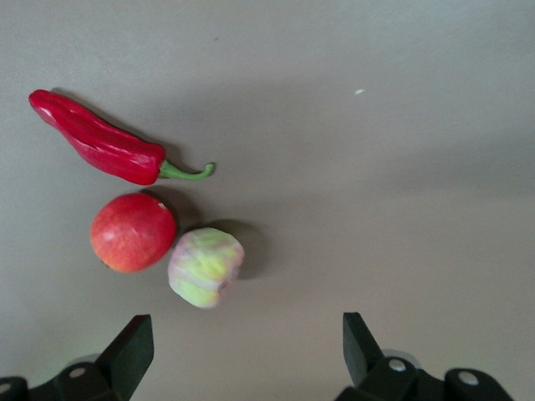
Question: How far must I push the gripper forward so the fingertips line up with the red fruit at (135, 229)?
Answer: Around 13.1 cm

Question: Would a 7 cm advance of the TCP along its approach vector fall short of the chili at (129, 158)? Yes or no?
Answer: Yes

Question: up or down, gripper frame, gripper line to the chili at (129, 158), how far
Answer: Up 8.4 cm

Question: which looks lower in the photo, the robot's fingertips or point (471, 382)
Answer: Point (471, 382)

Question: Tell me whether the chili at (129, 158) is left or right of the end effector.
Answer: Left

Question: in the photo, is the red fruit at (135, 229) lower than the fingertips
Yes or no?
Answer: No

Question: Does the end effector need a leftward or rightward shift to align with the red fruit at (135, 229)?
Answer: Left

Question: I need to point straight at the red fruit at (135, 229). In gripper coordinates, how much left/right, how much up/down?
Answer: Left 10.9 cm, then up 2.0 cm

